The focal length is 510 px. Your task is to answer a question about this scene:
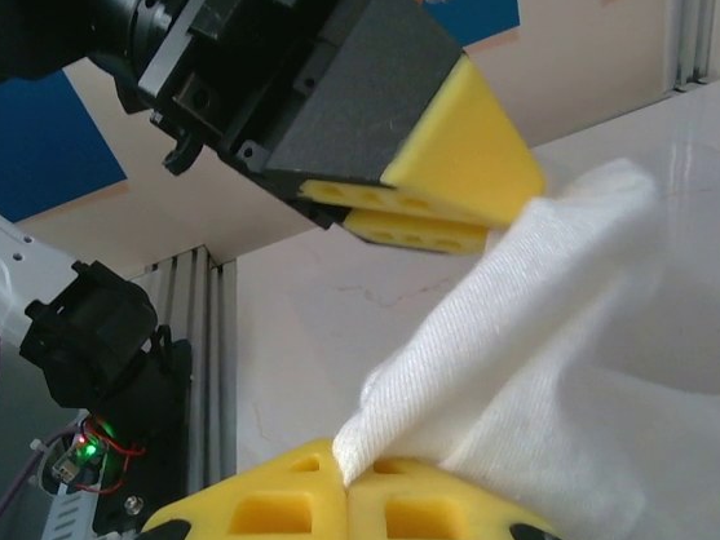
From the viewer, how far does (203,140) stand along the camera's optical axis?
0.146 metres

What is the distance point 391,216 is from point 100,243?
2.045 ft

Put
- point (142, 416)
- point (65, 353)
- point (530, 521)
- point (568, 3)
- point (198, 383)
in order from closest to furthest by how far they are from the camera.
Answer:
point (530, 521)
point (65, 353)
point (142, 416)
point (198, 383)
point (568, 3)

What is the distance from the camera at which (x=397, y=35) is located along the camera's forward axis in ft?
0.407

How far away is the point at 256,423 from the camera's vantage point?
1.335 feet

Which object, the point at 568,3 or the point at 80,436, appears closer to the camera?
the point at 80,436

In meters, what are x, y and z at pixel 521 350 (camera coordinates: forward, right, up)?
(0.090, 0.028, -0.014)

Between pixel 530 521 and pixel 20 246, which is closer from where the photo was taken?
pixel 530 521

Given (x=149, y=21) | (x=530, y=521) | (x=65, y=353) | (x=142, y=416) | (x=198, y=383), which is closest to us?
(x=530, y=521)

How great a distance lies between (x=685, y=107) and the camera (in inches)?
24.39

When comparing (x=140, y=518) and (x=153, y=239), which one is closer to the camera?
(x=140, y=518)

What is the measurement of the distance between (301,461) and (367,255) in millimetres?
485

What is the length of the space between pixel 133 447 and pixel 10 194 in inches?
15.51

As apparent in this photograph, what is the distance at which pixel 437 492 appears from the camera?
7.1cm

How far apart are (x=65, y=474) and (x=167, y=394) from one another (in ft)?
0.318

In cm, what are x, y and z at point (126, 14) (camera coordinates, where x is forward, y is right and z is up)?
(17.9, -8.3, 9.1)

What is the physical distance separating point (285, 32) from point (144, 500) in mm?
358

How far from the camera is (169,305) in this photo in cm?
59.5

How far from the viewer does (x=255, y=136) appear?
0.466 feet

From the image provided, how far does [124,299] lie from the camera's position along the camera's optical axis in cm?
37.6

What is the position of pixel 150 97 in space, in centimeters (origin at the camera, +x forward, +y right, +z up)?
(13.3, -5.5, 4.5)

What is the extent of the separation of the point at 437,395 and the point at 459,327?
1.2 cm

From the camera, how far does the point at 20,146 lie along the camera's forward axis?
579mm
